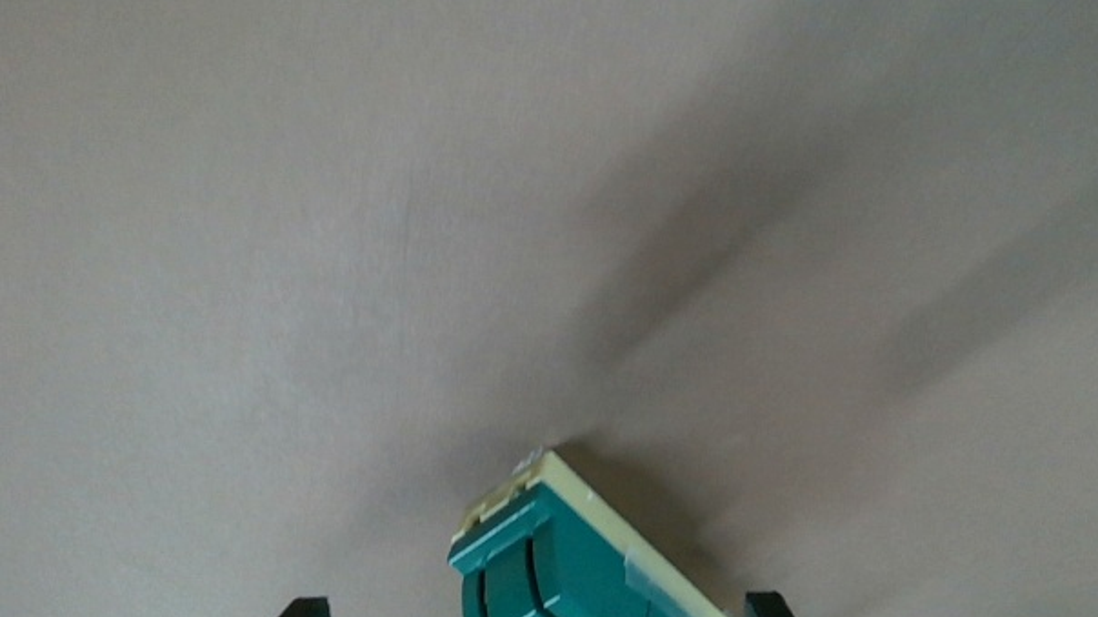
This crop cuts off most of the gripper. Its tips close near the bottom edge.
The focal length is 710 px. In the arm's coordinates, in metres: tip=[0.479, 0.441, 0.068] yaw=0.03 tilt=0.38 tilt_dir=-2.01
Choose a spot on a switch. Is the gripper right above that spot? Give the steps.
Switch: at (582, 610)
Going straight down, the gripper lands at: (588, 441)
Error right in the image ≈ 0.005 m
Error up in the image ≈ -0.027 m
Image right, in the arm's axes = (cos(yaw), sin(yaw)) = (cos(0.03), sin(0.03)) = (1.000, 0.030)
Image up, in the arm's axes = (-sin(yaw), cos(yaw)) = (-0.030, 1.000)
Move = error right × image right + error up × image up = 0.005 × (1.000, 0.030) + (-0.027) × (-0.030, 1.000) = (0.006, -0.027) m
Target = tip + move = (0.479, 0.441) + (0.006, -0.027) = (0.485, 0.414) m
Distance to move = √(0.006² + (-0.027)²) = 0.028 m
Lined up (within 0.02 m)? 0.028 ≥ 0.02, so no
